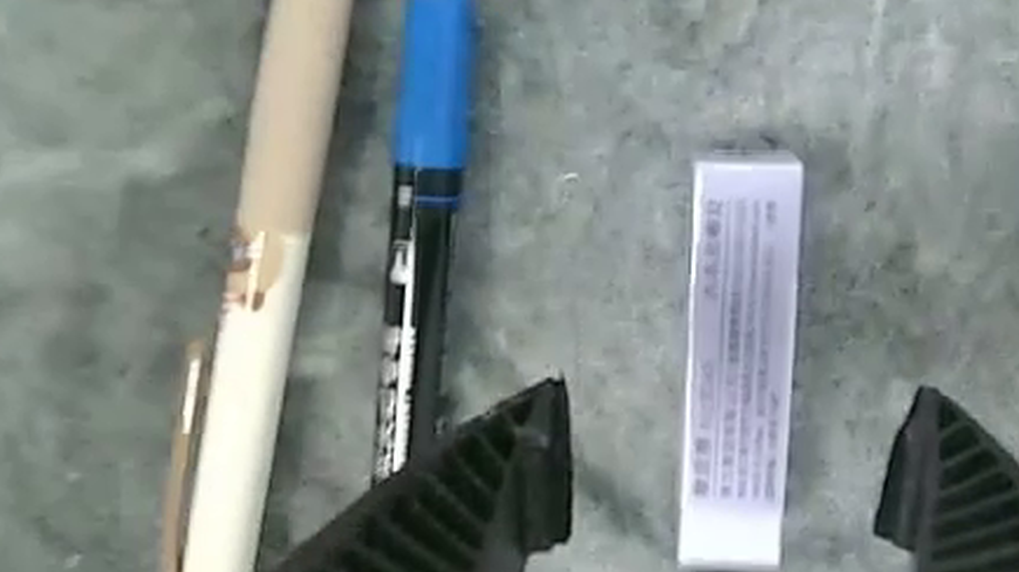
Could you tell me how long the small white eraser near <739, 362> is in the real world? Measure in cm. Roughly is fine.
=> 6 cm
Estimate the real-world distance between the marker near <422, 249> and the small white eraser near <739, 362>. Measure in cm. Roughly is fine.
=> 5 cm
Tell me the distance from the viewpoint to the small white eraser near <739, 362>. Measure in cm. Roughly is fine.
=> 15 cm
